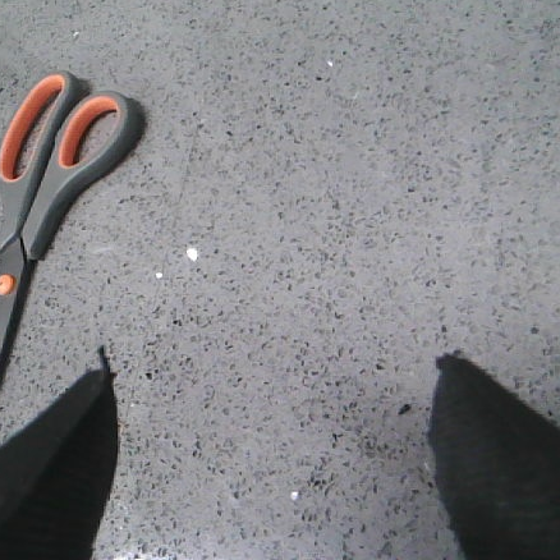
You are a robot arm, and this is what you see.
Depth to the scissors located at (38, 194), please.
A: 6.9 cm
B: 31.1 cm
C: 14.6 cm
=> B
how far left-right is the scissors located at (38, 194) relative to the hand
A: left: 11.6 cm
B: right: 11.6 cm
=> A
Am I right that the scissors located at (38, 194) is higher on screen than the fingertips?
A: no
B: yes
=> B
